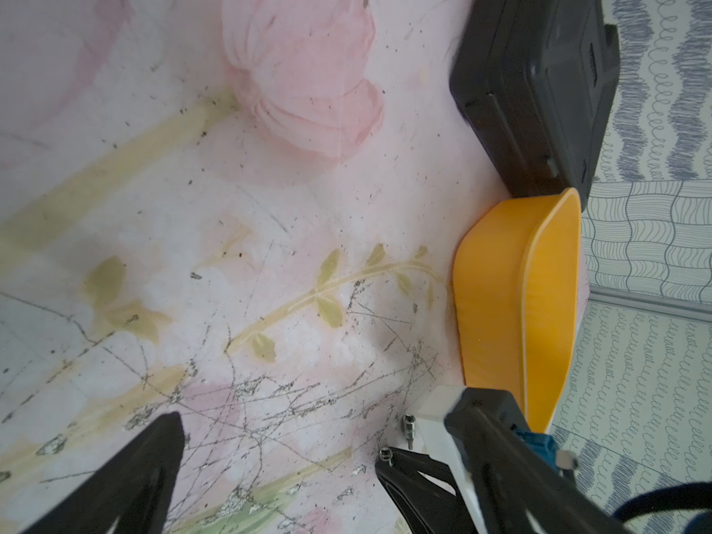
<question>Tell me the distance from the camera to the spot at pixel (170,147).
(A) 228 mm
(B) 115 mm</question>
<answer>(B) 115 mm</answer>
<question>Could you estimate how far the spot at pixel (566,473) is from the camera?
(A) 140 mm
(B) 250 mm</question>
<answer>(A) 140 mm</answer>
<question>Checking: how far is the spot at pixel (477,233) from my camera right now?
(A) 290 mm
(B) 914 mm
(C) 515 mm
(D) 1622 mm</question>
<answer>(A) 290 mm</answer>
